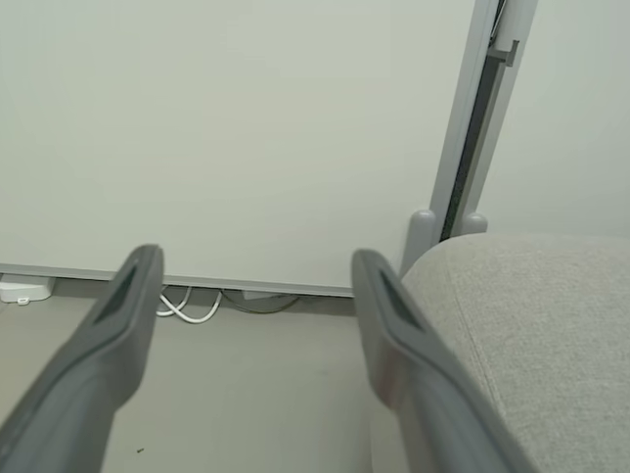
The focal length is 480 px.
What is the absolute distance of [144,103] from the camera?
0.678 metres

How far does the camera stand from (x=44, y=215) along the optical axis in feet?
2.517

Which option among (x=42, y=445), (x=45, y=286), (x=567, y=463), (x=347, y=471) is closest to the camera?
(x=42, y=445)

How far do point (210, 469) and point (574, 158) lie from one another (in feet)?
2.226

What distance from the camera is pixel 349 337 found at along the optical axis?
0.858 metres

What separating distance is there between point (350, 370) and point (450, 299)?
40.2 cm

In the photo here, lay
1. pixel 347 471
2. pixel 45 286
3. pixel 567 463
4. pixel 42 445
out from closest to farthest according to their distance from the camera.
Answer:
pixel 42 445
pixel 567 463
pixel 347 471
pixel 45 286

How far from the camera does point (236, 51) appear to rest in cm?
64.9

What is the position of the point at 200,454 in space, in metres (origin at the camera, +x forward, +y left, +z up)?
(0.623, 0.154, -0.293)

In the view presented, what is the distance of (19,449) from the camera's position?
0.189 ft

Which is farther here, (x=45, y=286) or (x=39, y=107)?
(x=45, y=286)

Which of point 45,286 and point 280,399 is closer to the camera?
point 280,399

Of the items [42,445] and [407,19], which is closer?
[42,445]

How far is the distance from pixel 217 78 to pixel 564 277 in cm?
49.7

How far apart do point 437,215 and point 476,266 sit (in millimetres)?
347

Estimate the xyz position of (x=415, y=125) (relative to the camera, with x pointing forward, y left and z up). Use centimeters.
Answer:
(71.0, -14.3, 16.0)

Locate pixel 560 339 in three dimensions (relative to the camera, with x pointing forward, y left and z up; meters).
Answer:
(0.351, -0.170, -0.072)

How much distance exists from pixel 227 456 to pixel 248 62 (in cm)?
53.9

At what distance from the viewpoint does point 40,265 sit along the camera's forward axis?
0.817 meters

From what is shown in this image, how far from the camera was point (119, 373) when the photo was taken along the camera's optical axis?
0.253 feet

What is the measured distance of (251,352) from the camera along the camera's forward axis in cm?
80.1

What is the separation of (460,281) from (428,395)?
38.6 centimetres

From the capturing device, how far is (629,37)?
2.136ft
